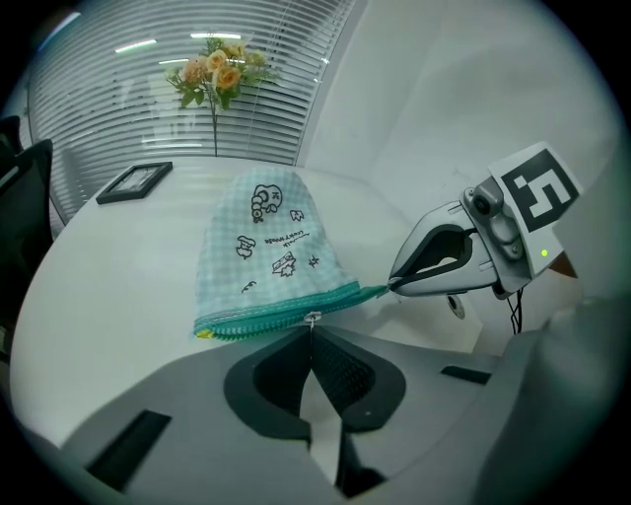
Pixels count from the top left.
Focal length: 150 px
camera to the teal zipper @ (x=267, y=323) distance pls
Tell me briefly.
The teal zipper @ (x=267, y=323) sits 10.3 centimeters from the camera.
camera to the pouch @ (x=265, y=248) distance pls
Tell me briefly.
The pouch @ (x=265, y=248) sits 13.2 centimeters from the camera.
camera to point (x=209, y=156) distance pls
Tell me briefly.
Point (x=209, y=156) sits 33.6 centimeters from the camera.
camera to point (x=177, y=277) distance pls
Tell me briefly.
Point (x=177, y=277) sits 11.3 centimeters from the camera.
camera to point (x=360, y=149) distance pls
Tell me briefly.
Point (x=360, y=149) sits 47.1 centimeters from the camera.
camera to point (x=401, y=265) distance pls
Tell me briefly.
Point (x=401, y=265) sits 13.6 centimeters from the camera.
